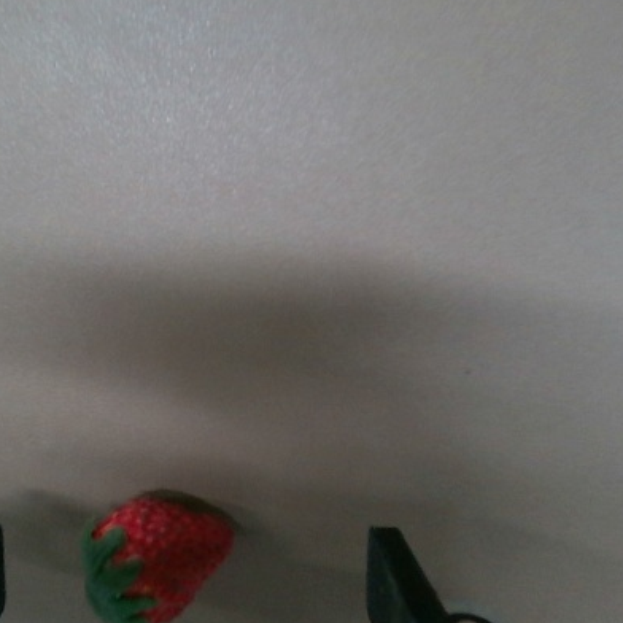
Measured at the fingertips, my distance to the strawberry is 1.7 cm.
